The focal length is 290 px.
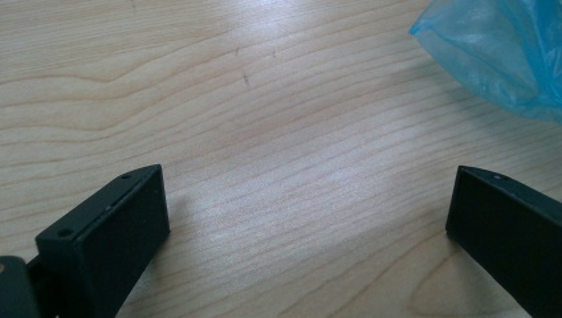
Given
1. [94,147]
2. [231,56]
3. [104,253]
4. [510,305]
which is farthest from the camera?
[231,56]

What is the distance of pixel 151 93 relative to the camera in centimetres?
16.0

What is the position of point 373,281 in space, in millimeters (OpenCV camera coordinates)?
(40, 53, 124)

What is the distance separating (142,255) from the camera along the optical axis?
8.7 centimetres

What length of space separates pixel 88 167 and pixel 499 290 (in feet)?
0.648

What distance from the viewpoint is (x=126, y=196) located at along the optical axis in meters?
0.079

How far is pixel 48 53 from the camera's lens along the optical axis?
17.1 centimetres

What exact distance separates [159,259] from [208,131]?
0.215 ft

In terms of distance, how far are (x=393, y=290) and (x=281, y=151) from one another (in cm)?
8.1

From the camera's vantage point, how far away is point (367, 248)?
0.130 meters

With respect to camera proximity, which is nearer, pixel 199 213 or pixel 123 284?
pixel 123 284

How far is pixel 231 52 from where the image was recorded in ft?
0.572

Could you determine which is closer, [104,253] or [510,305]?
[104,253]

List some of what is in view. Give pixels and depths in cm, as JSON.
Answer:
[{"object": "blue bag", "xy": [497, 53], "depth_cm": 15.2}]

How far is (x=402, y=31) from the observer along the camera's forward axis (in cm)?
18.5

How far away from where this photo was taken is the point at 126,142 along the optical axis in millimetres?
148

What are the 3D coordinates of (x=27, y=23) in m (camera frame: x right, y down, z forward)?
(-0.161, -0.086, 0.182)

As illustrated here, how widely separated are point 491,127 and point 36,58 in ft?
0.867
